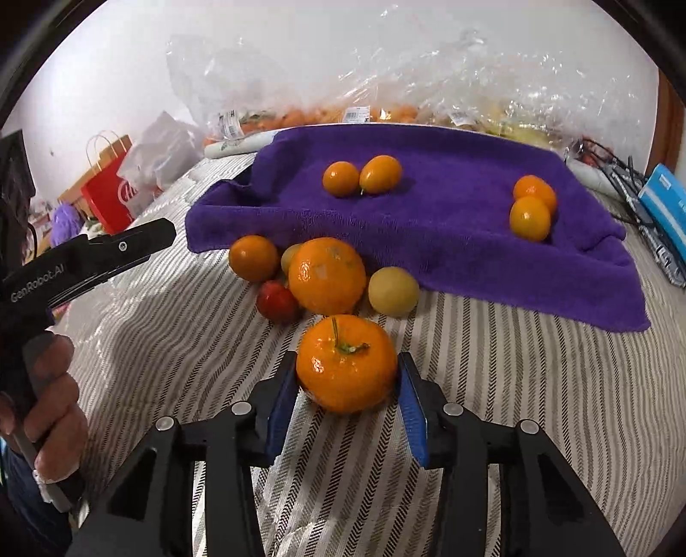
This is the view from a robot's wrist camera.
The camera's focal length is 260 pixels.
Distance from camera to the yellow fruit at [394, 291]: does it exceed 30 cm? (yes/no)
no

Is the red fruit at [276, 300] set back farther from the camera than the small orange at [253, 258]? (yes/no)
no

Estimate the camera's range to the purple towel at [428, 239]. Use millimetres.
136 mm

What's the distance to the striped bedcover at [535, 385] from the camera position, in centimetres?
10.5 cm

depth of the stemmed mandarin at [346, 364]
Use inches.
3.6 in

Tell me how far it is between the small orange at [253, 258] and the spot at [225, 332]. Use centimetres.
5.1 cm

